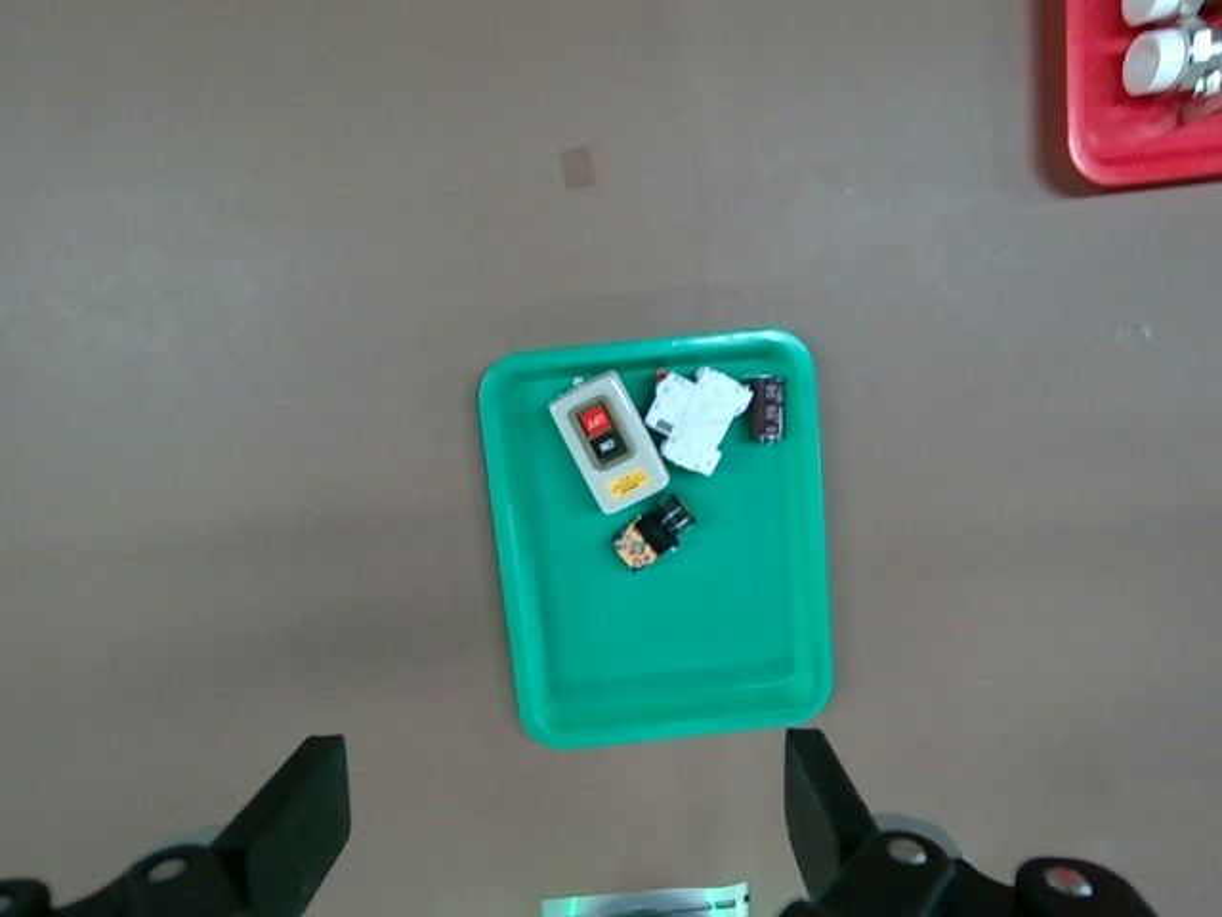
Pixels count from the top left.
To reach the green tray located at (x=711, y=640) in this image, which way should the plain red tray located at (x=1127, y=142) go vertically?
down
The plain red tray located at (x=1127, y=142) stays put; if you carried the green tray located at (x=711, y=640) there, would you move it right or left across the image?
right
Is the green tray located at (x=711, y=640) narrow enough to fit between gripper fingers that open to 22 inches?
yes
